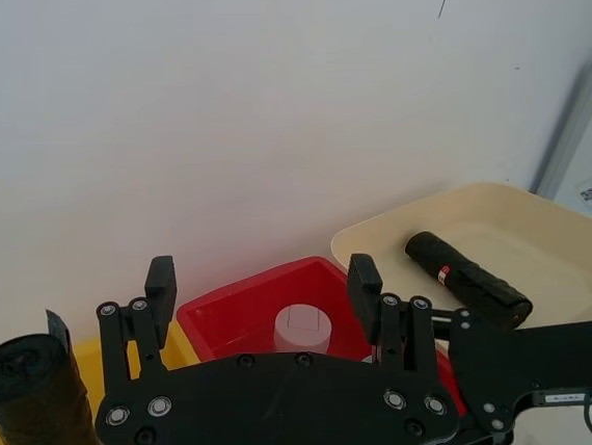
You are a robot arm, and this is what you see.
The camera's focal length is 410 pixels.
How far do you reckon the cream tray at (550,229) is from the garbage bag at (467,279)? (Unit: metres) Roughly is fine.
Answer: about 0.22 m
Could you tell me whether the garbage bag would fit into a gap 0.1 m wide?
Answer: yes
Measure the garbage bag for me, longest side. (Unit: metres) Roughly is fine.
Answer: about 0.17 m
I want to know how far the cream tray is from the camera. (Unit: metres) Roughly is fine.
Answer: about 0.62 m
